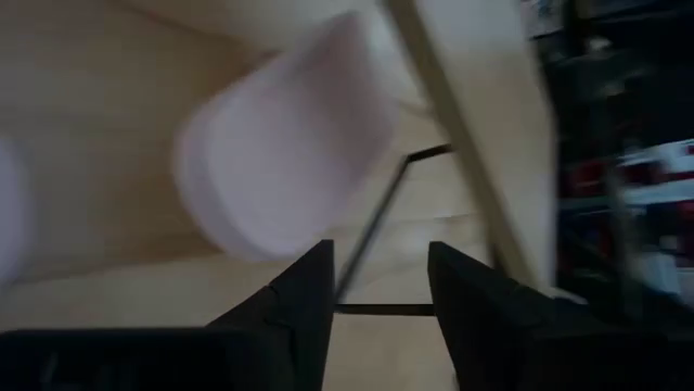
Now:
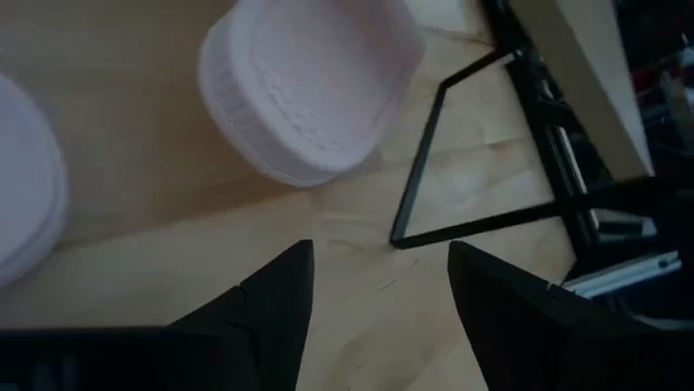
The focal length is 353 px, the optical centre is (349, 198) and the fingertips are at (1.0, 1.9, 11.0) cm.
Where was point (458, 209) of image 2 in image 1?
[400, 278]
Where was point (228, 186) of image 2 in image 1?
[182, 234]
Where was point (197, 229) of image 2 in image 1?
[145, 272]
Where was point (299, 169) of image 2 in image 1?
[246, 250]
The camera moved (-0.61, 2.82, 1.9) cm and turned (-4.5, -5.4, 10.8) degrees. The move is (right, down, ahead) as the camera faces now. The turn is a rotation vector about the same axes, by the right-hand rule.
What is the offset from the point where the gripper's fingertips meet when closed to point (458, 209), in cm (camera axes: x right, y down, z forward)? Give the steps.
Match in image 1: (400, 278)
Lens distortion: small
Without the rotation = (400, 278) rotated by (4.5, 5.4, -10.8) degrees = (445, 237)
Parallax in y = 237 − 209 = 28 px
Pixels from centre = 237 − 198 = 39 px
Depth = (focal length × move down − pixels from centre × move ahead) ÷ parallax = (353 × 2.82 − 39 × 1.9) ÷ 28 = (995.46 − 74.1) ÷ 28 = 921.36 ÷ 28 = 32.9 cm
Right of the camera = (x − centre x) × depth ÷ focal length = (458 − 349) × 32.9 ÷ 353 = 10.2 cm
Down from the camera = (y − centre y) × depth ÷ focal length = (209 − 198) × 32.9 ÷ 353 = 1.0 cm
From the fingertips = (right, down, depth) − fingertips = (10.2, 1.0, 32.9) − (1.0, 1.9, 11.0) = (9.2, -0.9, 21.9) cm
If I closed now, would that point be between the fingertips? no
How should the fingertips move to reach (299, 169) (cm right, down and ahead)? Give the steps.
Match in image 1: (246, 250)
Lens distortion: small
Without the rotation = (246, 250) rotated by (4.5, 5.4, -10.8) degrees = (290, 236)
Parallax in y = 236 − 169 = 67 px
Pixels from centre = 236 − 198 = 38 px
Depth = (focal length × move down − pixels from centre × move ahead) ÷ parallax = (353 × 2.82 − 38 × 1.9) ÷ 67 = (995.46 − 72.2) ÷ 67 = 923.26 ÷ 67 = 13.8 cm
Right of the camera = (x − centre x) × depth ÷ focal length = (299 − 349) × 13.8 ÷ 353 = -2.0 cm
Down from the camera = (y − centre y) × depth ÷ focal length = (169 − 198) × 13.8 ÷ 353 = -1.1 cm
From the fingertips = (right, down, depth) − fingertips = (-2.0, -1.1, 13.8) − (1.0, 1.9, 11.0) = (-3.0, -3.0, 2.8) cm
If I closed now, would that point be between the fingertips? no
